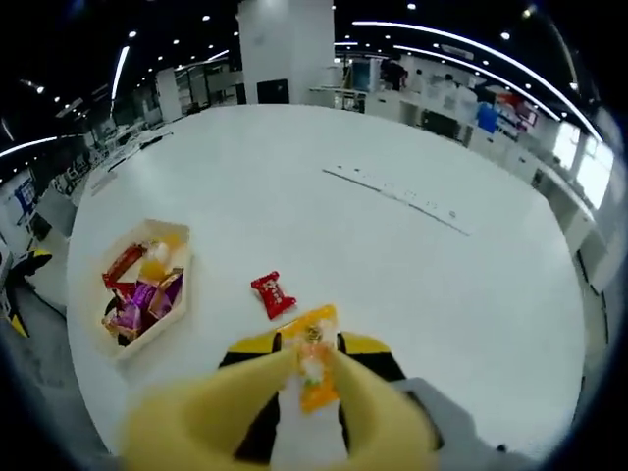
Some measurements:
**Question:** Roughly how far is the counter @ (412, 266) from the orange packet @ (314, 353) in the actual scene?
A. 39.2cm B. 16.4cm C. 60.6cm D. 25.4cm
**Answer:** B

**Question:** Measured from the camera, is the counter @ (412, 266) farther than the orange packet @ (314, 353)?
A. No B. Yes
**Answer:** B

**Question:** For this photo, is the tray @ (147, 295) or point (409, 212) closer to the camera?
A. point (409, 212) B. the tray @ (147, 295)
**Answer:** B

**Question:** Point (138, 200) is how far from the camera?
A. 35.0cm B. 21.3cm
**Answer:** A

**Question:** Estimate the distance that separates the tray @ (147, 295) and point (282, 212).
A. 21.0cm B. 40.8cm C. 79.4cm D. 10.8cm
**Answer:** A

